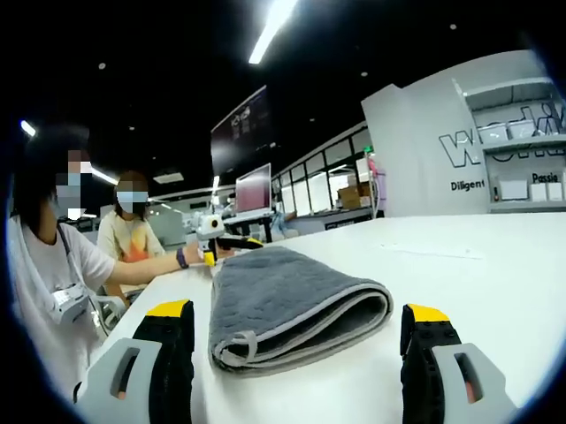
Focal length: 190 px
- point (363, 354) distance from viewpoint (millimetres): 120
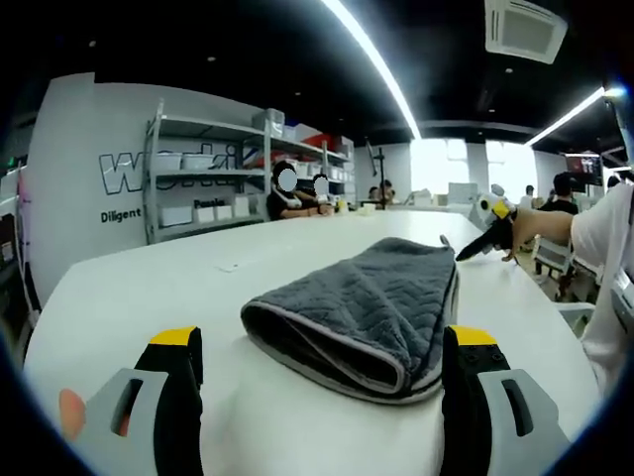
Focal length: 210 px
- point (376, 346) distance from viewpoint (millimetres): 119
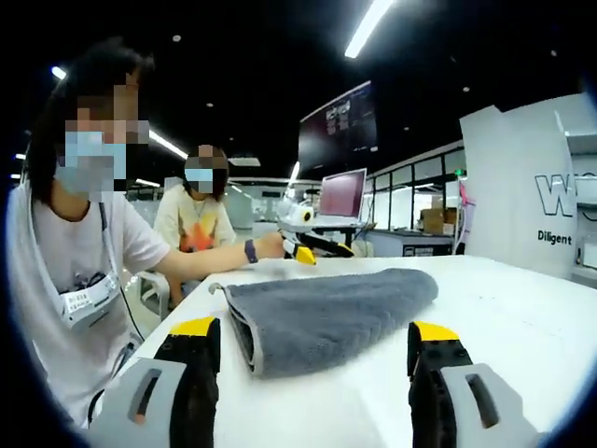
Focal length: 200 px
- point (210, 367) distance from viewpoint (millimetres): 66
